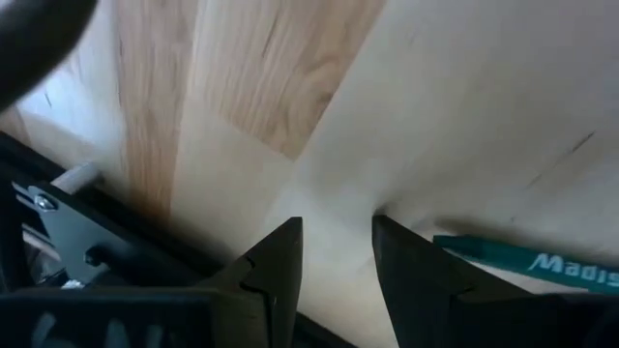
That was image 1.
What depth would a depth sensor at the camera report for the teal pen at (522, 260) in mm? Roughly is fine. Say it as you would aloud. ninety millimetres
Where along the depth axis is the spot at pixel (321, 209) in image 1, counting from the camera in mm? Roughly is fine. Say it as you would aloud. one hundred twenty millimetres
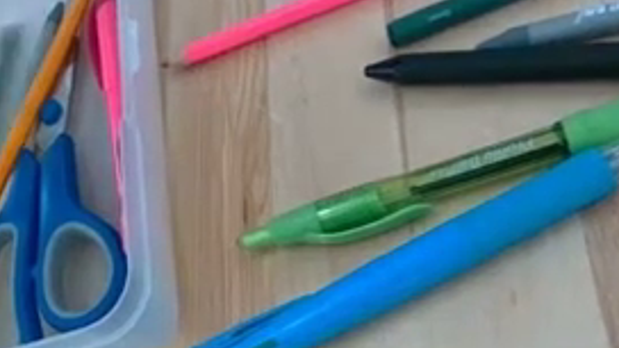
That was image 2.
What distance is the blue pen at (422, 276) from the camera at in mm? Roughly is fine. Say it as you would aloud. two hundred six millimetres
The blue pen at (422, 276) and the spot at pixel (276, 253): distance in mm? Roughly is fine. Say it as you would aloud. fifty-two millimetres
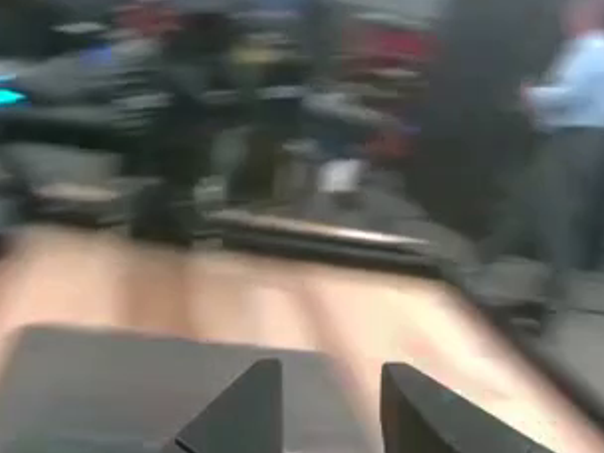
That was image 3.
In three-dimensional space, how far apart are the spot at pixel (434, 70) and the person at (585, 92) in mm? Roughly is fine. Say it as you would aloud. nine hundred ninety-six millimetres
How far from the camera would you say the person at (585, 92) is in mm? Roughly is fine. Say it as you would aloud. three thousand eight hundred fifty-one millimetres
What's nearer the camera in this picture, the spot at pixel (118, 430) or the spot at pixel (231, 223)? the spot at pixel (118, 430)
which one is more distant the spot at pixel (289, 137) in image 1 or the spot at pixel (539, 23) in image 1 the spot at pixel (289, 137) in image 1
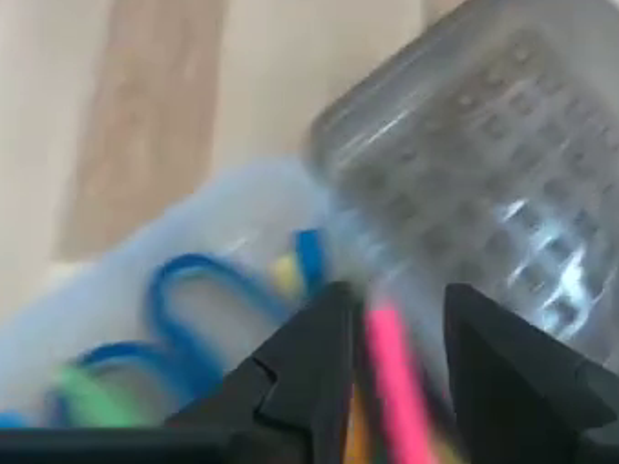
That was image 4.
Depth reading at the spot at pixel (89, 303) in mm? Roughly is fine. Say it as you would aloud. one hundred ninety-eight millimetres
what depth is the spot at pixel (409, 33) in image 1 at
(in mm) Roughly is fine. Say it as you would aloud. seventy-one millimetres
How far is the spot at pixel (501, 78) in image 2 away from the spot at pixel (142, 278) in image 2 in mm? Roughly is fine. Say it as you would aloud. one hundred twenty-one millimetres
